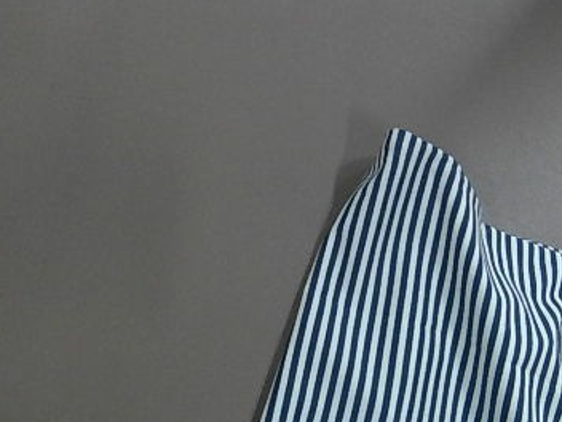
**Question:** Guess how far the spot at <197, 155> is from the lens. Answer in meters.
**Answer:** about 0.358 m

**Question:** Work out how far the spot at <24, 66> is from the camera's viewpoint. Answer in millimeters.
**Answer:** about 355 mm

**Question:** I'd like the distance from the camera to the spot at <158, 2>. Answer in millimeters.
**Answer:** about 381 mm

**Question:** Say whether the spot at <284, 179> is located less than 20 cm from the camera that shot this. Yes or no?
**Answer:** no

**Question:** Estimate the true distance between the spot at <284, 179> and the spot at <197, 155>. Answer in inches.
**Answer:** about 1.7 in

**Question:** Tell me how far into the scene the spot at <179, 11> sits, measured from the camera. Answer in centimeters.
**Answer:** about 38.2 cm

